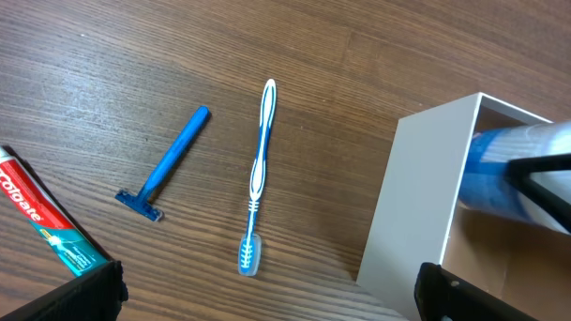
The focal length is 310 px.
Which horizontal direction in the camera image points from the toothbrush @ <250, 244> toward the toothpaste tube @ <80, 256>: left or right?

left

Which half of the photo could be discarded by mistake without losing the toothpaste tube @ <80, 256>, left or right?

right

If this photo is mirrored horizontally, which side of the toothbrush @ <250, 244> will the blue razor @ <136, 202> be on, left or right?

right

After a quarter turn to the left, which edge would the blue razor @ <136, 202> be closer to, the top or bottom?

bottom

